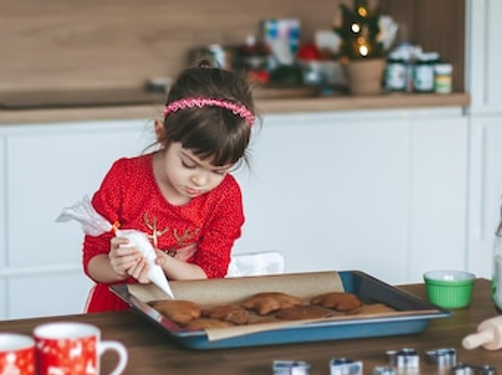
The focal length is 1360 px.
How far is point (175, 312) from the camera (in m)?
1.914
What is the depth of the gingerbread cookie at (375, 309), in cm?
193.0
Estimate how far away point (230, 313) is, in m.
1.917
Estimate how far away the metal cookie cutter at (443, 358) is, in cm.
173.1
